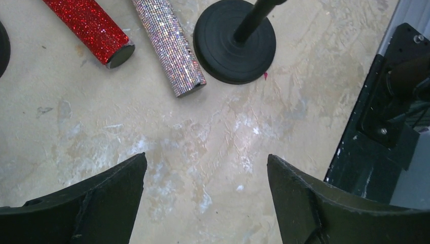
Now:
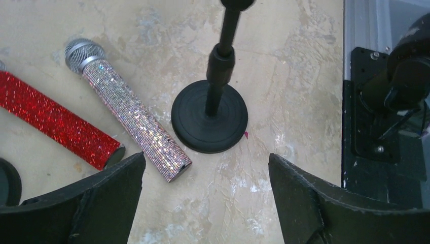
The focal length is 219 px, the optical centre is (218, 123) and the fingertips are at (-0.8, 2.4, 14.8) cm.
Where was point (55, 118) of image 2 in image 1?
out of view
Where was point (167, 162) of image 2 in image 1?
[183, 74]
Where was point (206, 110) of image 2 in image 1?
[235, 34]
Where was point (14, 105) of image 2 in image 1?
out of view
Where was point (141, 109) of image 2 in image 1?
[167, 6]
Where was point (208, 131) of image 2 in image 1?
[230, 58]
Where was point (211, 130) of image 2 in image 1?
[234, 58]
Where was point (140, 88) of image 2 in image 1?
out of view
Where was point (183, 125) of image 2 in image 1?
[207, 42]
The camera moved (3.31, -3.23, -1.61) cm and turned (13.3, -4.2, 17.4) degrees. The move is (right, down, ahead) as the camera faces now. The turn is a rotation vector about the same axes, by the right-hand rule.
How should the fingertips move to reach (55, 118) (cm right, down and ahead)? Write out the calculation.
Same point in image 1: out of view, so can't triangulate
Estimated depth ≈ 25.8 cm
Right of the camera ≈ -19.5 cm
Down from the camera ≈ -0.6 cm
From the fingertips = (right, down, depth) - fingertips = (-19.5, -0.6, 25.8) - (-0.8, 2.4, 14.8) = (-18.7, -3.0, 11.0) cm
Would closing now pinch that exact spot? no
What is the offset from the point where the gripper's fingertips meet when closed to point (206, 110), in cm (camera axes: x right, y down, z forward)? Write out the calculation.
Same point in image 1: (235, 34)
Lens distortion: small
Corrected for the turn = (235, 34) rotated by (-13.3, 4.2, -17.4) degrees = (231, 85)
Parallax in x = 231 - 206 = 25 px
Pixels from centre = 231 - 218 = 13 px
Depth = (focal length × move right - pixels from centre × move ahead) / parallax = (219 × 3.31 - 13 × (-1.61)) / 25 = (724.89 - (-20.93)) / 25 = 745.82 / 25 = 29.8 cm
Right of the camera = (x - centre x) × depth / focal length = (206 - 218) × 29.8 / 219 = -1.6 cm
Down from the camera = (y - centre y) × depth / focal length = (110 - 123) × 29.8 / 219 = -1.8 cm
From the fingertips = (right, down, depth) - fingertips = (-1.6, -1.8, 29.8) - (-0.8, 2.4, 14.8) = (-0.8, -4.2, 15.0) cm
Would closing now pinch that exact spot? no
